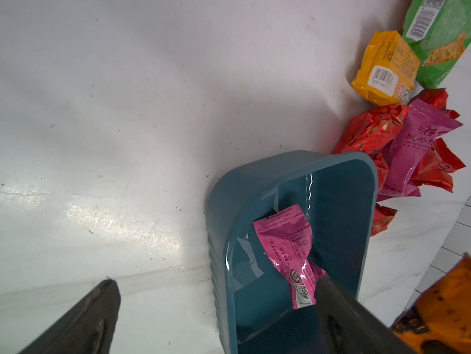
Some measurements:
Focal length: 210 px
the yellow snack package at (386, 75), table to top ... 1 inch
